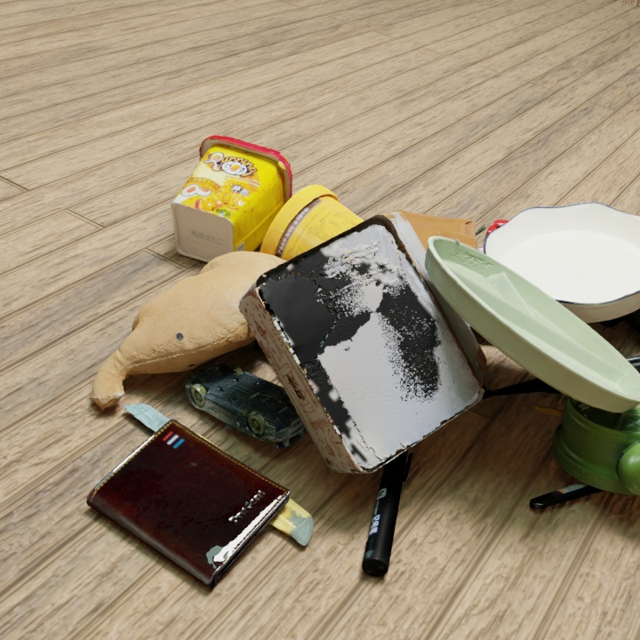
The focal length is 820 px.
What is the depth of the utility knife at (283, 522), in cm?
66.0
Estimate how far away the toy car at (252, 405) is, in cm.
70.8
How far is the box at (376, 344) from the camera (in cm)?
70.7
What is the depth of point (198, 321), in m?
0.710
